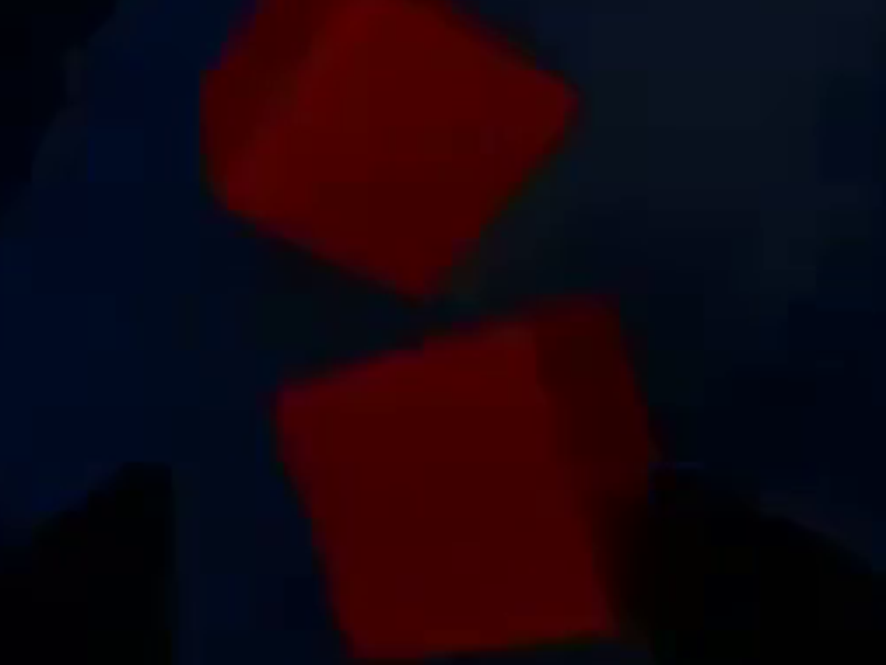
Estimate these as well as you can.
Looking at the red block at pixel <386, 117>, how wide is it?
Roughly 3.3 cm.
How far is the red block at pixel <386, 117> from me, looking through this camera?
Roughly 10.7 cm.
